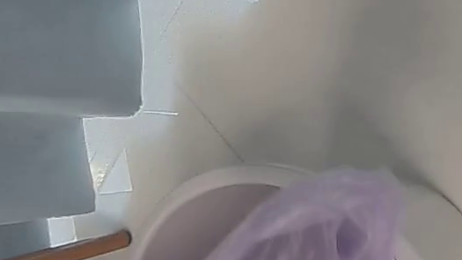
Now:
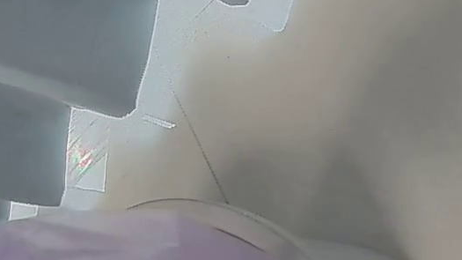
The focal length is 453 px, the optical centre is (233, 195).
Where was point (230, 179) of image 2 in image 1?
[247, 149]
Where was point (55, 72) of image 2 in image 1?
[62, 91]
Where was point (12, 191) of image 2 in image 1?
[48, 208]
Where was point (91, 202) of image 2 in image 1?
[121, 202]
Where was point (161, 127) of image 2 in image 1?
[168, 117]
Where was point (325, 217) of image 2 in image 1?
[341, 159]
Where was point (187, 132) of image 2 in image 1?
[196, 115]
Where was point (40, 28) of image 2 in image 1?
[39, 55]
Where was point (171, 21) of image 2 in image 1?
[155, 17]
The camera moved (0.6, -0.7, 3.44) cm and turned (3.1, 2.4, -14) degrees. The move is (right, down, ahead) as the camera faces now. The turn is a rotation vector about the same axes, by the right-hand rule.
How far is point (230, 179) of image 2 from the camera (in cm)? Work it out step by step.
Match in image 1: (247, 149)
Lens distortion: small
Without the rotation = (247, 149) rotated by (-3.1, -2.4, 14) degrees = (236, 176)
Shift in x = 236 - 230 = 6 px, too small to triangulate
Depth: about 48.0 cm
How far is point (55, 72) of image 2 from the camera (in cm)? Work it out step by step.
Match in image 1: (62, 91)
Lens distortion: too large to triangulate
Depth: about 43.6 cm
